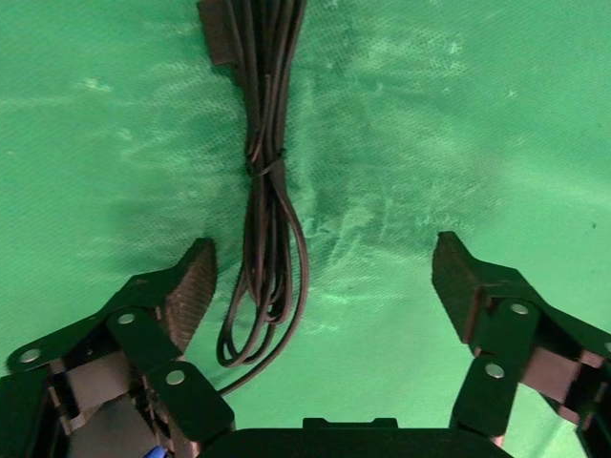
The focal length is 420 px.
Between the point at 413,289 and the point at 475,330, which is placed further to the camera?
the point at 413,289

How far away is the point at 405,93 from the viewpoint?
134 mm

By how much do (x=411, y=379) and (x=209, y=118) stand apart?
137 mm

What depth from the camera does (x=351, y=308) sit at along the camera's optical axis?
162 millimetres

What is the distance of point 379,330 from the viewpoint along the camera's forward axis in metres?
0.169

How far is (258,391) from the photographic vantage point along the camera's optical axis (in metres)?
0.169

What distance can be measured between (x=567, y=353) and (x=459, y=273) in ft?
0.120

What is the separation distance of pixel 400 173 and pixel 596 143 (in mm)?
77

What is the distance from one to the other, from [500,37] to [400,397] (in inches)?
5.81

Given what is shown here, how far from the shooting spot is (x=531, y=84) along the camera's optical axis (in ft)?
0.465

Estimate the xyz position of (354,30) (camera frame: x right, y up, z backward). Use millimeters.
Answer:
(15, 59, -125)

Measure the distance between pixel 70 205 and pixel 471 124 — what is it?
0.134m

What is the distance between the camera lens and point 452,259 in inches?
5.29

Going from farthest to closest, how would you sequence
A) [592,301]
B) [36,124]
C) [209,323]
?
[592,301] > [209,323] > [36,124]

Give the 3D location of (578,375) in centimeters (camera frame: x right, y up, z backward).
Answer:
(6.5, -3.5, -9.8)

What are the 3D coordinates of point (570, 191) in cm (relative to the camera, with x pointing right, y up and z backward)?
(10.2, 1.5, -16.1)

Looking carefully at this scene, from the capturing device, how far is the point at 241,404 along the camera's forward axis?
0.169 metres

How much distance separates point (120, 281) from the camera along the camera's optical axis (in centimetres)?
14.1

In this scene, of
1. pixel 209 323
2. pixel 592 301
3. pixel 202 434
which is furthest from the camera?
pixel 592 301

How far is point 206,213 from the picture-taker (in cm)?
13.7

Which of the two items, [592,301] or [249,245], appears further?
[592,301]

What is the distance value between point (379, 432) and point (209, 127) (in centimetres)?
9.7

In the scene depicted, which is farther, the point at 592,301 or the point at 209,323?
the point at 592,301
